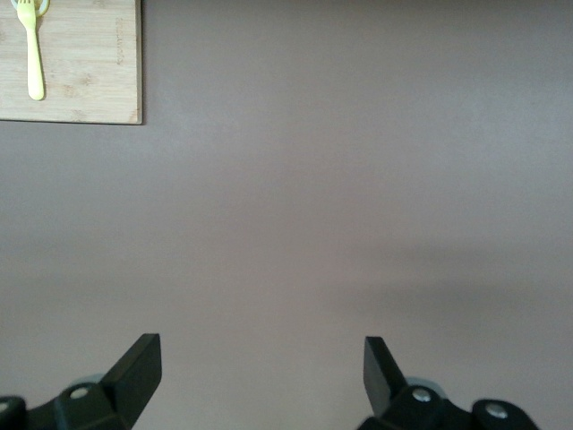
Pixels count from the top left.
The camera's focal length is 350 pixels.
Please compare the spot at 98,383 and the spot at 422,355 and say which is nearer to the camera.
the spot at 98,383
distance the spot at 163,333 and the spot at 170,81
approx. 43.0 centimeters
I want to know how far the spot at 441,247 is from the camera.
approx. 57.1 centimeters
Depth estimate for the spot at 101,118, please.
approx. 55.0 centimeters
